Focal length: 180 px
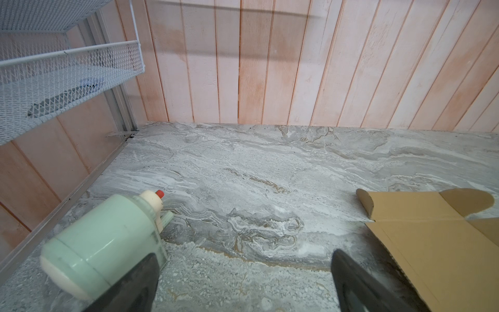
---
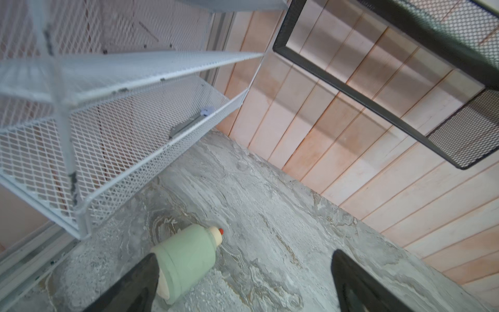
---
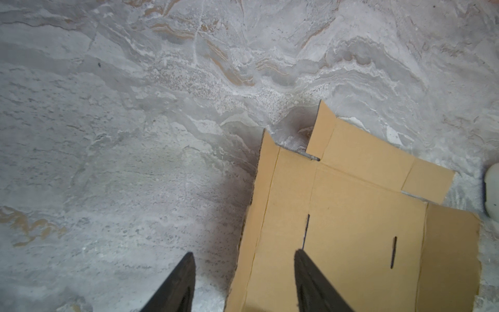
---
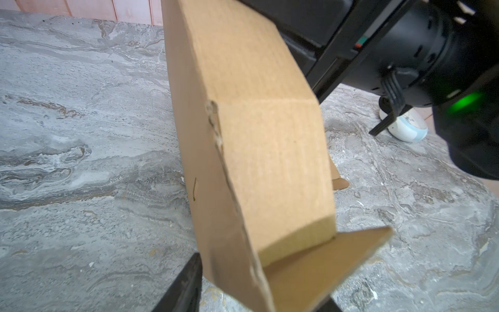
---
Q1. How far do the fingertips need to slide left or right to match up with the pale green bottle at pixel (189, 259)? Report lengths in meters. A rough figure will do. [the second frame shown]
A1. It comes to 0.06 meters left.

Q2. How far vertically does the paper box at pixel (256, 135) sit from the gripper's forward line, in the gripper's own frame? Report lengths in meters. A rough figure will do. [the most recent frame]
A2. That's 0.07 meters up, gripper frame.

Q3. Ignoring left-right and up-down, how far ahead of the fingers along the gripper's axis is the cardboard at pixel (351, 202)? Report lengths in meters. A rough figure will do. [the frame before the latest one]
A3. I'd say 0.10 meters.

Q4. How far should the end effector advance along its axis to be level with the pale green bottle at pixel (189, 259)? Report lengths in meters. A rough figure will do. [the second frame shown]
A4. That'd be 0.06 meters.

